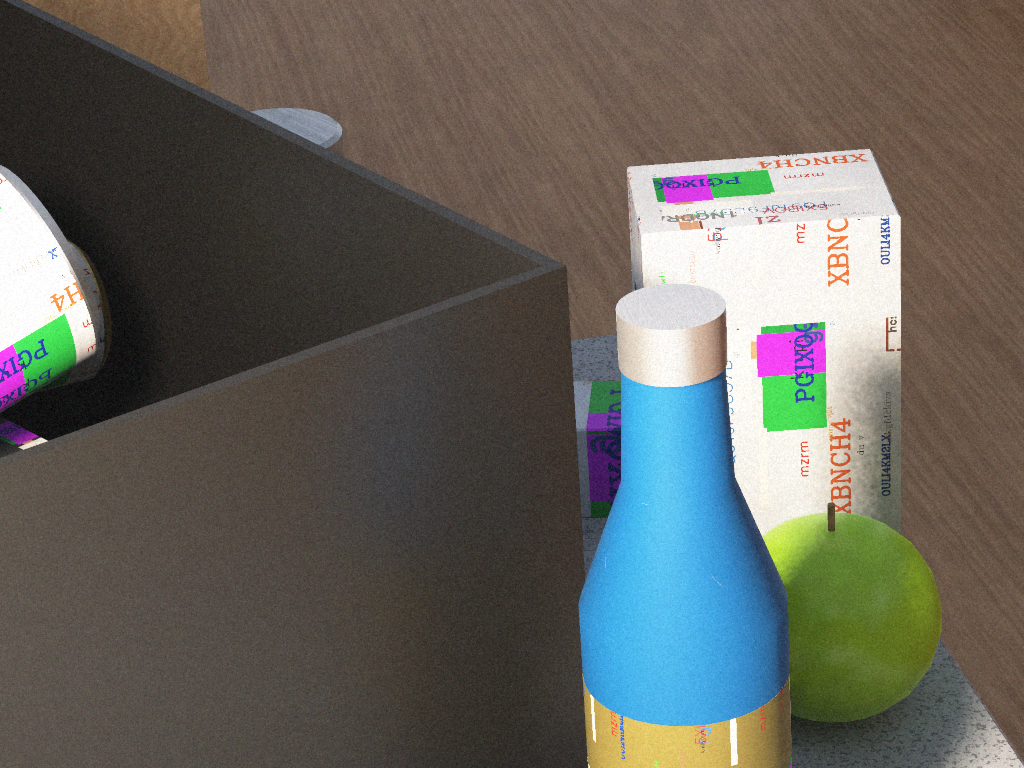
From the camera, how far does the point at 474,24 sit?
143.74 inches

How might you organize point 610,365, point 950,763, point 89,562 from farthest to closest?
point 610,365, point 950,763, point 89,562

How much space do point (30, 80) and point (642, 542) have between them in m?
0.411

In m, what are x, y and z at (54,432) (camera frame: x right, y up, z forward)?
(-0.193, -0.020, 1.162)

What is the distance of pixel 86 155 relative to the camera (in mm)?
1047

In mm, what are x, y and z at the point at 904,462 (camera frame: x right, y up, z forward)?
(354, -71, 2484)

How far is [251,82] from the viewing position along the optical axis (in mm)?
3502

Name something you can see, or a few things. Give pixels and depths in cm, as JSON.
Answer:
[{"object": "bottle", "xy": [681, 564], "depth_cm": 76.0}]

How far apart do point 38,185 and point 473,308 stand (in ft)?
1.175

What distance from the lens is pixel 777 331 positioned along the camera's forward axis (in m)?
0.972

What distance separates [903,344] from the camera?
2701 millimetres

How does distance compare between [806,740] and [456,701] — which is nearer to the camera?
[456,701]

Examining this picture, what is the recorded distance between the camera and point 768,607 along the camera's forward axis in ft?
2.535

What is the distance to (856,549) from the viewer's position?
947 millimetres

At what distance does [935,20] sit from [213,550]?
114.34 inches

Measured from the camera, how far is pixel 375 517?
792mm

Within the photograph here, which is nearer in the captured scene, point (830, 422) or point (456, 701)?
point (456, 701)

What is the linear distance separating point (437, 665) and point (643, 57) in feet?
8.926
